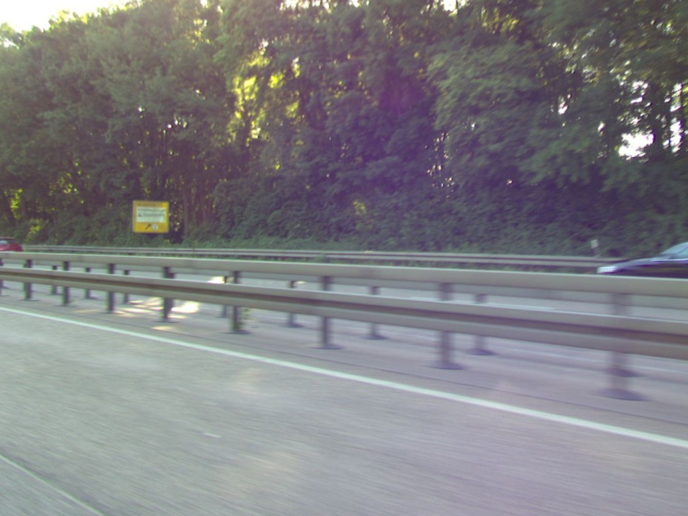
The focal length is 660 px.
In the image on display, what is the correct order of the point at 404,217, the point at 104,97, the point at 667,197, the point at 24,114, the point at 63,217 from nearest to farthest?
1. the point at 667,197
2. the point at 404,217
3. the point at 104,97
4. the point at 24,114
5. the point at 63,217

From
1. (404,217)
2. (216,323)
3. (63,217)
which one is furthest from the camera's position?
(63,217)

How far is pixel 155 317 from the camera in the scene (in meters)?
13.4

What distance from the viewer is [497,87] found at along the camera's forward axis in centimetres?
2425

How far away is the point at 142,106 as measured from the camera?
3869 centimetres

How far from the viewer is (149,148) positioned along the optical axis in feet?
167

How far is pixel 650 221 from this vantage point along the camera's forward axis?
21.8 m

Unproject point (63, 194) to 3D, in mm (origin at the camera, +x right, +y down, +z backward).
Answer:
(-23627, -5373, -58594)

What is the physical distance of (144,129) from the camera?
41.5 metres

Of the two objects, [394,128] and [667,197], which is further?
[394,128]

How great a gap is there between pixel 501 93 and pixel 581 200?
15.9ft

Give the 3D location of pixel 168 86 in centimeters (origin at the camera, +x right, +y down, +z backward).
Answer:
(-1015, -975, -3937)

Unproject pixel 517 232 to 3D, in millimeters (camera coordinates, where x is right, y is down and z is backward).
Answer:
(6819, -966, -25566)

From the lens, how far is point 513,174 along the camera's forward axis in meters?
25.6

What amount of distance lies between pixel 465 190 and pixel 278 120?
40.3 ft

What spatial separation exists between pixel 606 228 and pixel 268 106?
19547 mm

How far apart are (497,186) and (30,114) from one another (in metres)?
37.2

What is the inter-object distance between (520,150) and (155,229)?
30.1 meters

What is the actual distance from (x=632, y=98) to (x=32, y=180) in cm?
5092

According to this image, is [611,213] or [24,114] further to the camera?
[24,114]

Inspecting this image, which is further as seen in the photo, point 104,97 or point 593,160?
point 104,97

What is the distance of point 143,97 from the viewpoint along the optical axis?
4018 cm

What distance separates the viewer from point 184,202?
5003 cm
